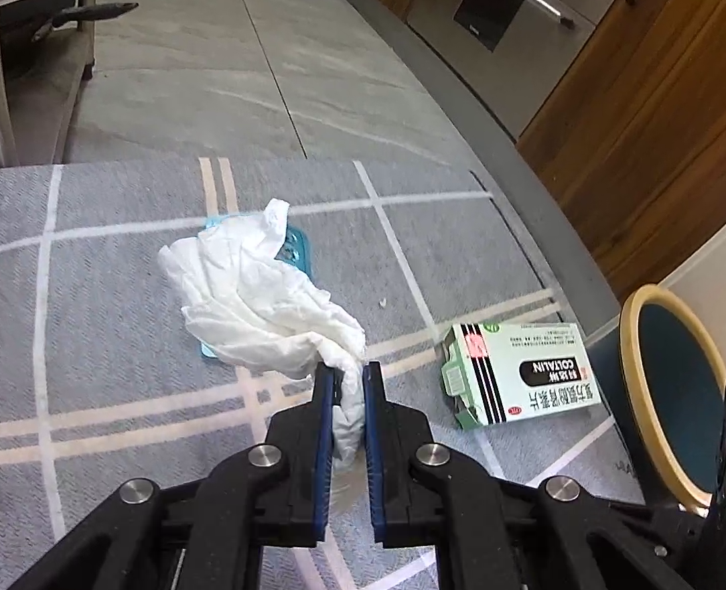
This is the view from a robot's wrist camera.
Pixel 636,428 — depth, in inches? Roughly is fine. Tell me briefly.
The distance between the lens and pixel 636,428 is 11 in.
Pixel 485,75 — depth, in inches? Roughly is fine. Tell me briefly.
The distance between the lens and pixel 485,75 is 33 in.
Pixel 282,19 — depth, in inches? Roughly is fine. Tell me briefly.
The distance between the lens and pixel 282,19 is 40 in.
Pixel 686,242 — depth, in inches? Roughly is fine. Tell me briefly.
The distance between the lens and pixel 686,242 is 20 in.
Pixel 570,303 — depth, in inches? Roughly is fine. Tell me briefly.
The distance between the lens and pixel 570,303 is 29 in.
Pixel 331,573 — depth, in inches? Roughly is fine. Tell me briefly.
The distance between the lens and pixel 331,573 is 7 in.
